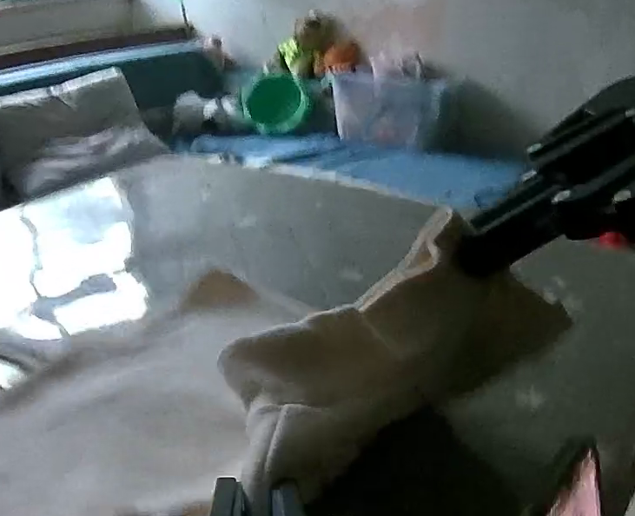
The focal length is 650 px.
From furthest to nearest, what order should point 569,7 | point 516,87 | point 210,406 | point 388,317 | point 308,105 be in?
point 308,105 > point 516,87 > point 569,7 > point 210,406 > point 388,317

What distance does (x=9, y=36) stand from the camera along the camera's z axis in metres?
2.59

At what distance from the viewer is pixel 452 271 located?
28.5 cm

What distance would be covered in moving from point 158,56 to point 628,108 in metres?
2.46

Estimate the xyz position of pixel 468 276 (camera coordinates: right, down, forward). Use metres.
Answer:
(0.068, 0.007, 0.287)

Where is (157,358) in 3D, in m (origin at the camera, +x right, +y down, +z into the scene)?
(-0.096, 0.060, 0.381)

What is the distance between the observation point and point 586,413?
1.160ft

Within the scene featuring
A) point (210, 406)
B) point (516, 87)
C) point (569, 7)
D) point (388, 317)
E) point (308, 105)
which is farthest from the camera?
point (308, 105)

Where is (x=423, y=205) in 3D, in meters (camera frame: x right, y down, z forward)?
(0.117, -0.059, 0.710)

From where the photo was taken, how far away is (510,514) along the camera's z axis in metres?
0.28

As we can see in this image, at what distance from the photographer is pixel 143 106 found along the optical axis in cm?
242.2

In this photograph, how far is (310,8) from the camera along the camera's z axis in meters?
2.52

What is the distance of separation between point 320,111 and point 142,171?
161.2cm

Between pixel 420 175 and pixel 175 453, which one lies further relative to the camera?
pixel 420 175

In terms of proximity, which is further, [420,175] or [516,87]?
[516,87]

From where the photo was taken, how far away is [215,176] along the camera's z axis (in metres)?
0.81

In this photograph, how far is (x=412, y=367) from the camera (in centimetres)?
27.9

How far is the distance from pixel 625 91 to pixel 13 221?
2.024 ft

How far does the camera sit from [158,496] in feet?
0.87

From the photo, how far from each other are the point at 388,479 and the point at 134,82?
7.740 feet

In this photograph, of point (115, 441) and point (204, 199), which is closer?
point (115, 441)

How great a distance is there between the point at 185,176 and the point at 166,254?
26.4 cm
